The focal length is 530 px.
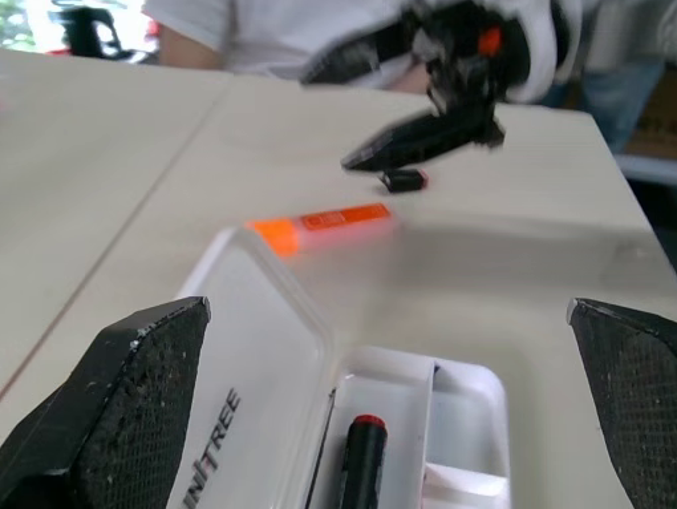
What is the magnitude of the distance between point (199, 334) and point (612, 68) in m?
0.311

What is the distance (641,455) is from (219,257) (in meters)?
0.178

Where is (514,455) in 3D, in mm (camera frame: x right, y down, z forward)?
(86, 98, 249)

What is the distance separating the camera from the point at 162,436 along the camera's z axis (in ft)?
0.251

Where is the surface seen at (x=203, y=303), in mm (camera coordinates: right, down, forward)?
(-26, 9, 99)

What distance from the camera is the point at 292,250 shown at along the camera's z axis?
36.1 cm

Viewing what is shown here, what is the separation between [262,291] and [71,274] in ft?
0.526

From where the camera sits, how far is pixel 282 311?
0.253 metres

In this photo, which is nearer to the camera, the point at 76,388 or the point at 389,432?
the point at 76,388

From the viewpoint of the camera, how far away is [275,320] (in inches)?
9.70

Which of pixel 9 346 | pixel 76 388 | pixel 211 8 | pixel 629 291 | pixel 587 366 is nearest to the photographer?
pixel 76 388

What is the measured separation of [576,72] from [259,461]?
0.276m

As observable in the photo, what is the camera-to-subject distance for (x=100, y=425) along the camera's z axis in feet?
0.196

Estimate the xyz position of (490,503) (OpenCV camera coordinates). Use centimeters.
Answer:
(6.8, 11.1, 22.6)

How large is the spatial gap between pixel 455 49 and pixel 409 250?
137mm

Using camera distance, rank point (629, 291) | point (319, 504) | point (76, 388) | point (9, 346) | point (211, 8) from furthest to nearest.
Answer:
1. point (211, 8)
2. point (629, 291)
3. point (9, 346)
4. point (319, 504)
5. point (76, 388)

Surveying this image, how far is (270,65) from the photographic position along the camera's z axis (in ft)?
2.895

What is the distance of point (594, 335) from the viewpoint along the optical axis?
9.2cm

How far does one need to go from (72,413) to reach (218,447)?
0.479 feet

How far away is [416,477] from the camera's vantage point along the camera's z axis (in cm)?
23.5

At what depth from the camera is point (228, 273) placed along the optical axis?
0.749 ft

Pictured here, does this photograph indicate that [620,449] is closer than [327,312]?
Yes

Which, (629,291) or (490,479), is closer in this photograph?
(490,479)
